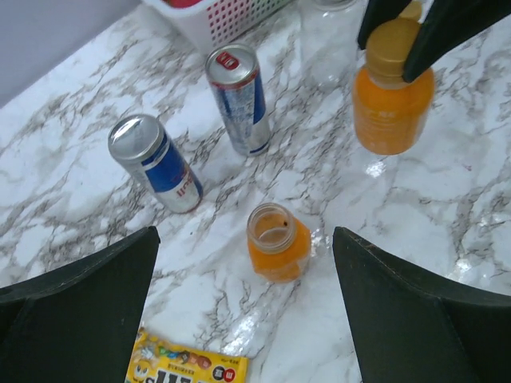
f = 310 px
In OpenGL-style texture coordinates with v = 0 at the bottom of the image, which has the greater v, the cap at (391,41) or the orange bottle at (279,238)?
the cap
Assuming the lens faces north, is the cap at (391,41) east or west of the orange bottle at (279,238)?
east
Name the side of the cap at (391,41) where the orange bottle at (279,238) isn't, left or right.
right
If you crop this photo from the top edge downward, is the cap at (391,41) the last of the two to be cut away, compared with the orange bottle at (279,238)?
no
